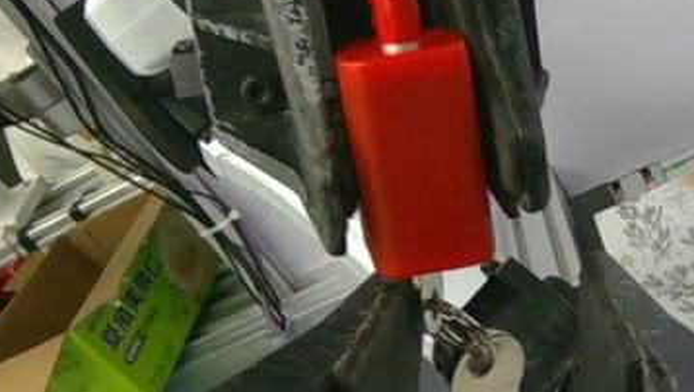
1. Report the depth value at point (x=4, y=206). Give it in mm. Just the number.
1355
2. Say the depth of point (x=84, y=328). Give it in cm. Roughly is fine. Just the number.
78
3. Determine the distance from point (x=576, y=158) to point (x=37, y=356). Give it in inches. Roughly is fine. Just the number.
20
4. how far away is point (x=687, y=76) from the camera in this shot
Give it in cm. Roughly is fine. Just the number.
73
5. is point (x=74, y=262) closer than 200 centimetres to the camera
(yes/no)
yes
